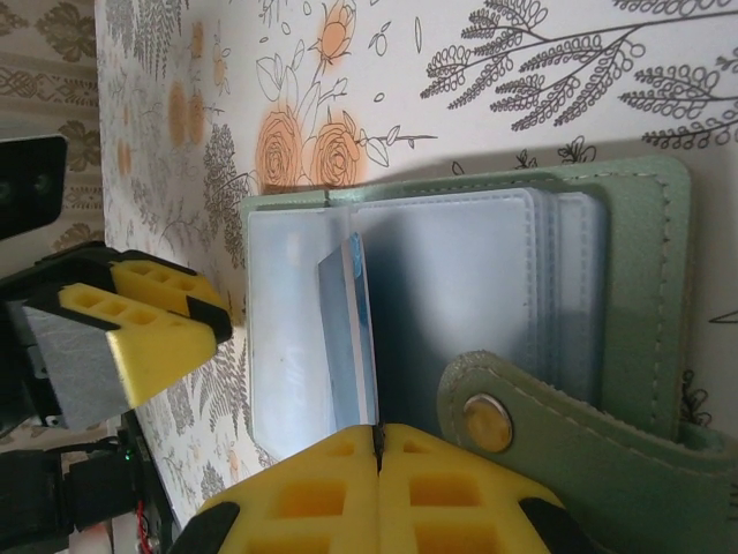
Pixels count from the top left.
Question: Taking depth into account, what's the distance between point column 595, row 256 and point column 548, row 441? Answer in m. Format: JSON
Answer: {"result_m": 0.030}

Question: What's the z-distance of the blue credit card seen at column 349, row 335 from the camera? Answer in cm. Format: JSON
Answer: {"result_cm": 11.4}

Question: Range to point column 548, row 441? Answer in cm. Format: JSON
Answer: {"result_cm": 6.9}

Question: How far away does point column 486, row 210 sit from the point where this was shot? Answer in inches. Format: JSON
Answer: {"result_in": 3.3}

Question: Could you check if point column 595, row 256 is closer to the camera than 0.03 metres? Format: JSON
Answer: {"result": false}

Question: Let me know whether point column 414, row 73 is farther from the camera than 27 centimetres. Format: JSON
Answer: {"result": false}

